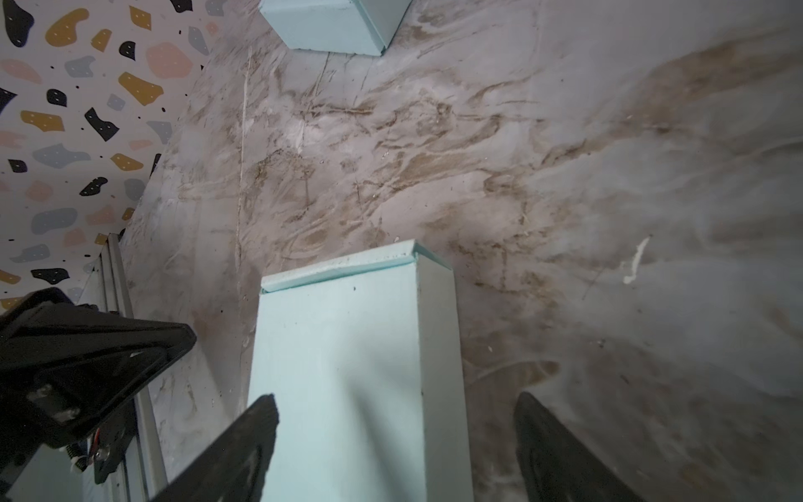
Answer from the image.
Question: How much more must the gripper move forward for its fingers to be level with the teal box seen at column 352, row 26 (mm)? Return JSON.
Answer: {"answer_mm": 191}

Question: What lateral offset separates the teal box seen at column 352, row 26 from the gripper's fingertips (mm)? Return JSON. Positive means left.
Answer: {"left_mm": 28}

